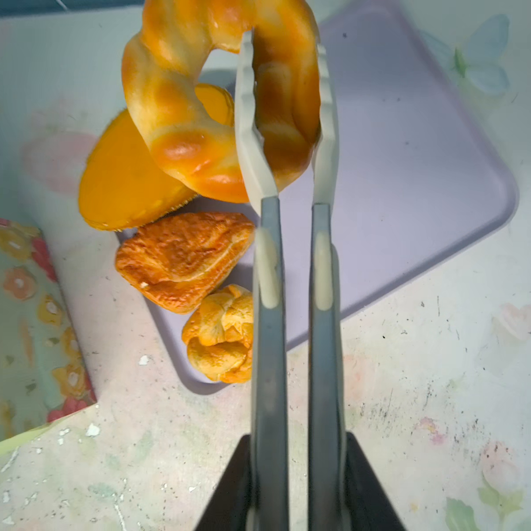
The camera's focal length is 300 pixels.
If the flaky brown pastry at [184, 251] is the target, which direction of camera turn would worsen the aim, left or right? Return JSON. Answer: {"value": "right"}
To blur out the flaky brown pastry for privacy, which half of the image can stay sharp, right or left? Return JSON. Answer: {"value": "right"}
